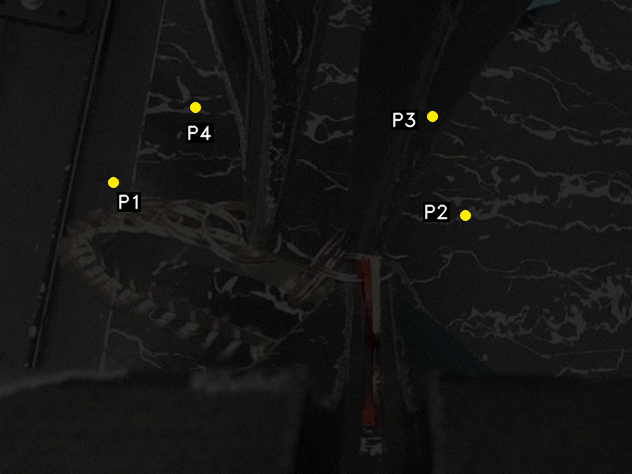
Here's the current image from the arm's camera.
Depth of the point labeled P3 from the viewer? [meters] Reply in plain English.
Roughly 0.119 m from the viewpoint.

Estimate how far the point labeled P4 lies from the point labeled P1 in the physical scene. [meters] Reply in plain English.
approx 0.083 m

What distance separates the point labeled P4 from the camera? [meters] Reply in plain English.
Depth: 0.454 m.

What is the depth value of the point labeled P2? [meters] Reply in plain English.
Maybe 0.492 m.

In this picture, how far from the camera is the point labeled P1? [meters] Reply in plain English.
I'd say 0.436 m.

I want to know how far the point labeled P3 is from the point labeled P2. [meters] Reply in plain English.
Roughly 0.387 m.

